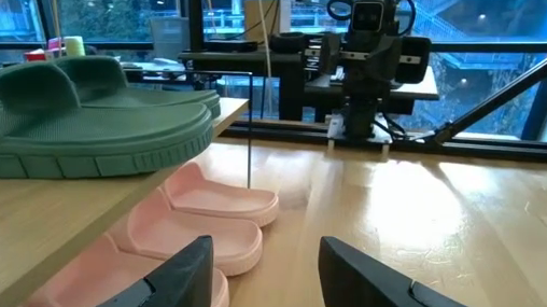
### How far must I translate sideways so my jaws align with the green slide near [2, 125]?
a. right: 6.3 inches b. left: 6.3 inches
b.

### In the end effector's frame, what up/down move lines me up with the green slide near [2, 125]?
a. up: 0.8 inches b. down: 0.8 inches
a.

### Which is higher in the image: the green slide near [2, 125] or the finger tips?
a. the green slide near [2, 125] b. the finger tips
a.

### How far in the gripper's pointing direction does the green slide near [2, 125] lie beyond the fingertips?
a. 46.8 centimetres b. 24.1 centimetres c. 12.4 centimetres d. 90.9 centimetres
c.

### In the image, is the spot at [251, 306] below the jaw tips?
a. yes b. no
a.

